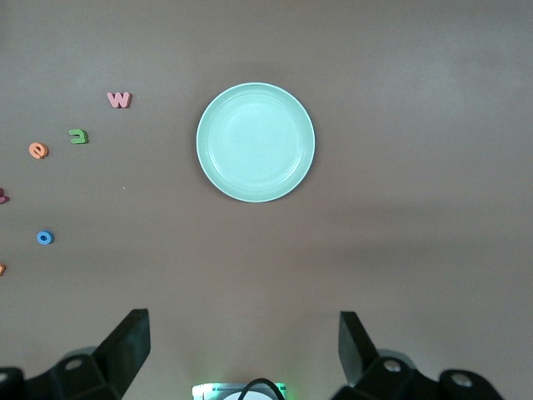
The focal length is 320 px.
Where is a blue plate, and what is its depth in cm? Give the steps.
Position in the image: (256, 133)
Edge pixels: (255, 82), (255, 202)
Size in pixels = 202 − 82 = 120 px
Physical size ≈ 19.8 cm
Distance from the camera = focal length × physical size ÷ size in pixels = 320 × 19.8 ÷ 120 = 52.8 cm
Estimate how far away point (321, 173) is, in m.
0.579
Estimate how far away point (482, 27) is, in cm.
53.5
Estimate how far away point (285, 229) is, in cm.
59.9
